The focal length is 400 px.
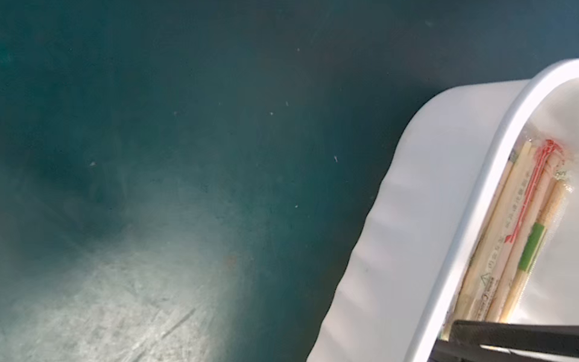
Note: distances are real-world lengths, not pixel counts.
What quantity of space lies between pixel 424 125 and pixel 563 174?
0.349ft

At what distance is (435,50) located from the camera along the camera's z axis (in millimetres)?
170

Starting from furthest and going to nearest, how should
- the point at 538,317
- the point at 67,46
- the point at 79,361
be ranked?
1. the point at 538,317
2. the point at 79,361
3. the point at 67,46

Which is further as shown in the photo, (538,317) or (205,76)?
(538,317)

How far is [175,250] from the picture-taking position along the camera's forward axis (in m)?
0.148

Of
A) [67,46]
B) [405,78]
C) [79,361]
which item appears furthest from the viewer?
[405,78]

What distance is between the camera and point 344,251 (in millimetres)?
176

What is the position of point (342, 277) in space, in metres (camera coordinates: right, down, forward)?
(0.024, 0.039, 0.176)

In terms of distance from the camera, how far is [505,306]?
0.677 ft

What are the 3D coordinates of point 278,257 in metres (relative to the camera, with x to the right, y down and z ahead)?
(-0.003, 0.028, 0.164)

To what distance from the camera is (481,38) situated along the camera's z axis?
17.8cm

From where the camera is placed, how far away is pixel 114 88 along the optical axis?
0.129 m

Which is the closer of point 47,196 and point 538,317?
point 47,196

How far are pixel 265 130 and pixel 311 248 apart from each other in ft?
0.165

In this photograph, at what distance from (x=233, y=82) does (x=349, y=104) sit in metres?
0.046

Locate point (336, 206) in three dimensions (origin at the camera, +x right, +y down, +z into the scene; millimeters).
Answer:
(20, 10, 168)

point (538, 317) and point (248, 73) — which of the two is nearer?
point (248, 73)

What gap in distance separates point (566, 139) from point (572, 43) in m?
0.068

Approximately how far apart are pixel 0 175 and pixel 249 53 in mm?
75

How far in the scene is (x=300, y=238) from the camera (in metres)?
0.165

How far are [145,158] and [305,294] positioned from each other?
8.0cm

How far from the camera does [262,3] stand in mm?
138

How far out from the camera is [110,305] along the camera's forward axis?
144 millimetres
